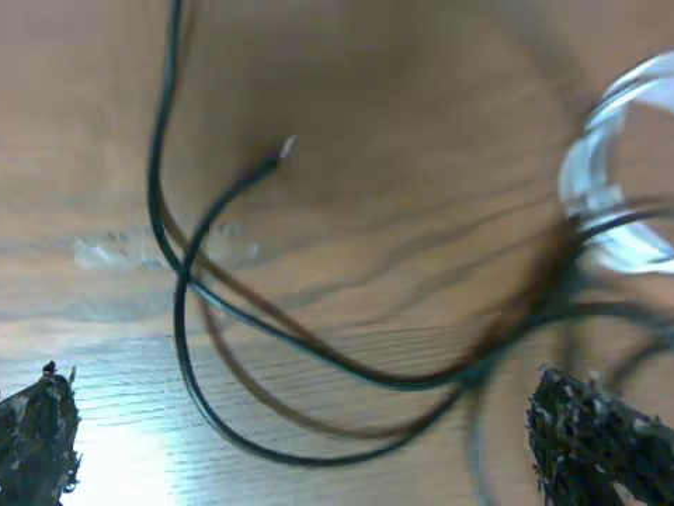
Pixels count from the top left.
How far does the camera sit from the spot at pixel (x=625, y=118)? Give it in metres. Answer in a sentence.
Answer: From the lens, the spot at pixel (x=625, y=118) is about 0.260 m away.
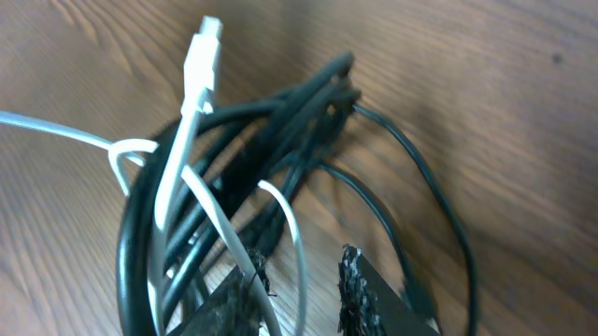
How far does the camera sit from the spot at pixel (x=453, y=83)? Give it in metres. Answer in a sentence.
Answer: From the lens, the spot at pixel (x=453, y=83) is about 0.204 m away.
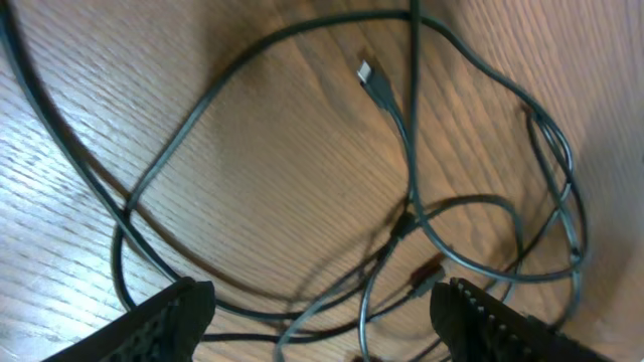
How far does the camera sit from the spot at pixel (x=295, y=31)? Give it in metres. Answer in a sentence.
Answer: From the lens, the spot at pixel (x=295, y=31) is about 0.155 m away.
